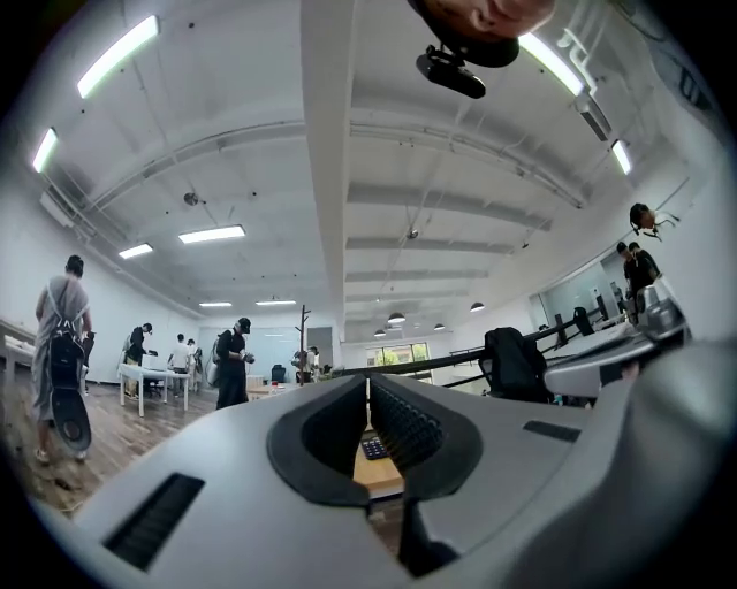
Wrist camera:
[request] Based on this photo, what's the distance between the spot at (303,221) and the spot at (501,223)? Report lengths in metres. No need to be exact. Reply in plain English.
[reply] 4.9m
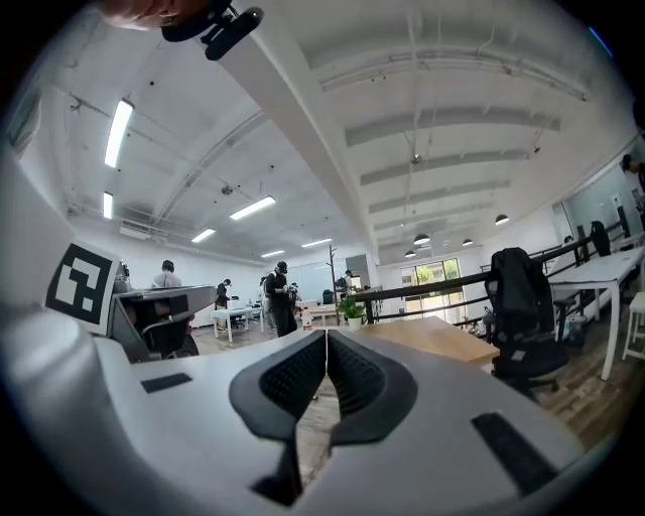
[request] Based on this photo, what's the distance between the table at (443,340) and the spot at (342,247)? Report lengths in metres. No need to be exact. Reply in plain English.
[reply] 6.2m
